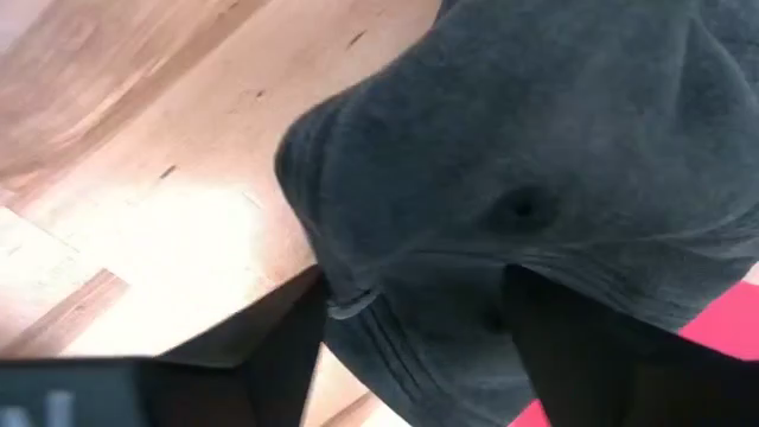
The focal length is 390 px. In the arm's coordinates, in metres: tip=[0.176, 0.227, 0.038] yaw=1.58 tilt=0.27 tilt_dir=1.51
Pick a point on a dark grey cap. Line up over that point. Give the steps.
Dark grey cap: at (534, 202)
Where the gripper would land: (405, 265)
Gap right in the image ≈ 0.039 m
Gap up in the image ≈ 0.020 m
Image right, in the arm's axes = (cos(yaw), sin(yaw)) = (cos(1.58), sin(1.58)) = (-0.009, 1.000)
Image up, in the arm's axes = (-sin(yaw), cos(yaw)) = (-1.000, -0.009)
Move = gap right × image right + gap up × image up = 0.039 × (-0.009, 1.000) + 0.020 × (-1.000, -0.009) = (-0.020, 0.039) m
Goal = tip + move = (0.176, 0.227) + (-0.020, 0.039) = (0.156, 0.266) m
Length of the move = √((-0.020)² + 0.039²) = 0.044 m
Already lined up (within 0.02 m)? 0.044 ≥ 0.02, so no
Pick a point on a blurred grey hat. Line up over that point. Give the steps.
Blurred grey hat: at (534, 178)
Where the gripper would land: (405, 265)
Gap right in the image ≈ 0.038 m
Gap up in the image ≈ 0.027 m
Image right, in the arm's axes = (cos(yaw), sin(yaw)) = (cos(1.58), sin(1.58)) = (-0.009, 1.000)
Image up, in the arm's axes = (-sin(yaw), cos(yaw)) = (-1.000, -0.009)
Move = gap right × image right + gap up × image up = 0.038 × (-0.009, 1.000) + 0.027 × (-1.000, -0.009) = (-0.027, 0.038) m
Goal = tip + move = (0.176, 0.227) + (-0.027, 0.038) = (0.149, 0.265) m
Length of the move = √((-0.027)² + 0.038²) = 0.047 m
Already lined up (within 0.02 m)? 0.047 ≥ 0.02, so no
